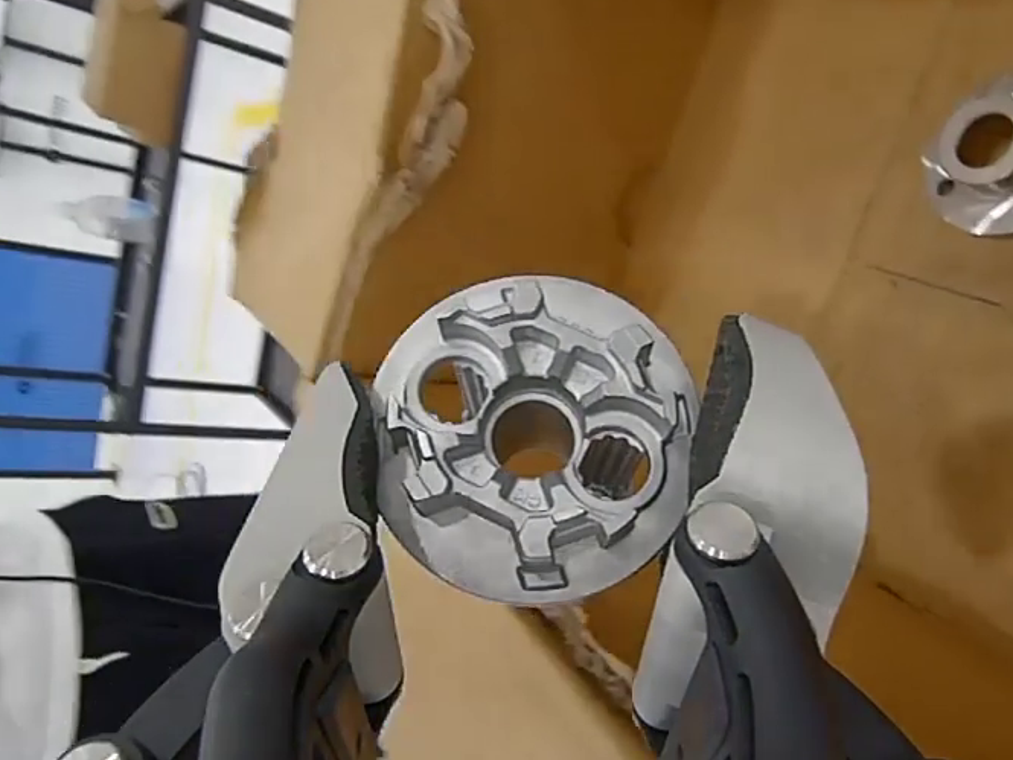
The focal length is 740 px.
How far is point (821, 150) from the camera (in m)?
0.31
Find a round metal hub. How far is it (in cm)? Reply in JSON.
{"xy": [540, 410], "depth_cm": 11.4}
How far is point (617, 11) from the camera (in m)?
0.31
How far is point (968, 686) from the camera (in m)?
0.23
